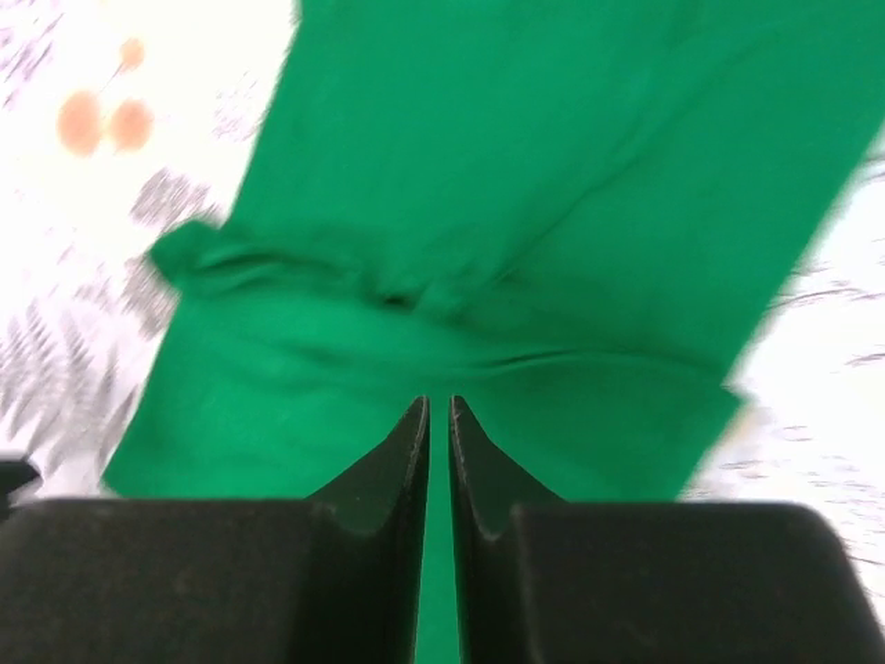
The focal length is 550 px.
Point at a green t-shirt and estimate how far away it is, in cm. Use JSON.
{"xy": [553, 208], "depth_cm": 20.8}
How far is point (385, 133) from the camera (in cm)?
23.3
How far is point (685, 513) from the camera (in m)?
0.034
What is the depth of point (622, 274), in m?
0.201
